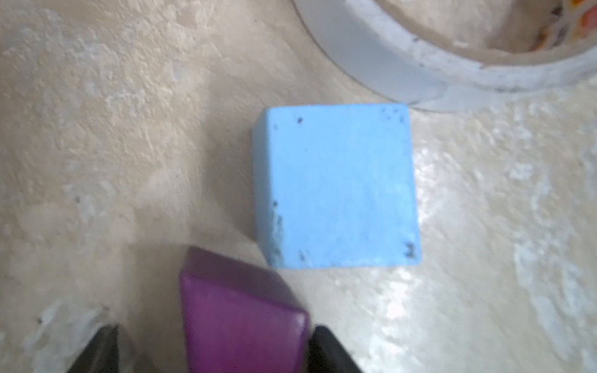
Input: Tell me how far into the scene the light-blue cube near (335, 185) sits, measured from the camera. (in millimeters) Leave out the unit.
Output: 79
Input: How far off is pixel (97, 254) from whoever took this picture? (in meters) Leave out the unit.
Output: 0.090
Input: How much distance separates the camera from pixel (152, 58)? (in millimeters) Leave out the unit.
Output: 93
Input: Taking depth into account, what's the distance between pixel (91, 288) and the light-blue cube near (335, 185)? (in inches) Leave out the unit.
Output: 2.6
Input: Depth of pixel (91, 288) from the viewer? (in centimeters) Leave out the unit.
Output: 9.0
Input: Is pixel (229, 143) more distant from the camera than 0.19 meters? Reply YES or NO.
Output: NO.
